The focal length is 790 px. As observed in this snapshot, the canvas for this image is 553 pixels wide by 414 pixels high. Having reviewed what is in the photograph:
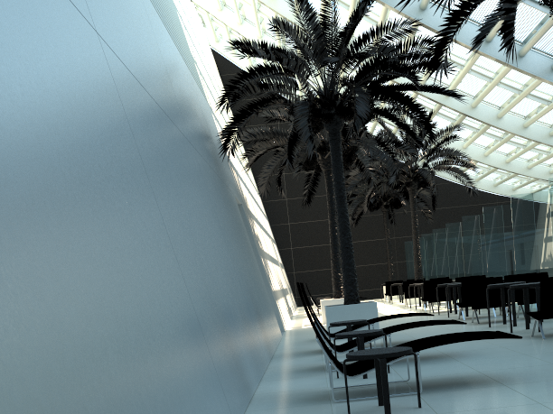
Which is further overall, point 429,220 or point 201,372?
point 429,220

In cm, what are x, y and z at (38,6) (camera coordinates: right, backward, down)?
(-131, -480, -107)

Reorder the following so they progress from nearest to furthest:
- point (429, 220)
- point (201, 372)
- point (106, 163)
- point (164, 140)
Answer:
point (106, 163)
point (201, 372)
point (164, 140)
point (429, 220)

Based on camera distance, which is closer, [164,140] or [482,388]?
[482,388]

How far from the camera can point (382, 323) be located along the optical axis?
18.8 m

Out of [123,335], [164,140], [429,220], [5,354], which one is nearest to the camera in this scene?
[5,354]

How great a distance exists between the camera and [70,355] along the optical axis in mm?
2974

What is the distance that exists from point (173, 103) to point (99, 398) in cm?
808

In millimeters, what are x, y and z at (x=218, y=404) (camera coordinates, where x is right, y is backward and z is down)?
(-449, -5823, 1472)

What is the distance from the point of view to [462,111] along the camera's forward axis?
27934 mm

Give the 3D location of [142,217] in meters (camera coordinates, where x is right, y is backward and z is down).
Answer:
(-0.92, -5.57, 0.08)

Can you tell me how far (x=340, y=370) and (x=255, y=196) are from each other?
83.8 ft

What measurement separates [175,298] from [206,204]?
16.1 feet

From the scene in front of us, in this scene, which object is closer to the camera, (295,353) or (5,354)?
(5,354)

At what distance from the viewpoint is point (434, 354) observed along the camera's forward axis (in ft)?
34.1

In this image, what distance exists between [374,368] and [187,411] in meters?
2.88

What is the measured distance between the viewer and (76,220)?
383 cm

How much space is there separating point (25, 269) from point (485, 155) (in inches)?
1277

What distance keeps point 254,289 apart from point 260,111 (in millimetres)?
4335

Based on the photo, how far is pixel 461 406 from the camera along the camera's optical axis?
6.22 m

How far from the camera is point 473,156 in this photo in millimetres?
33853

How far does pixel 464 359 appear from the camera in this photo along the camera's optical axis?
9.51m

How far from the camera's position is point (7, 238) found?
2831 millimetres
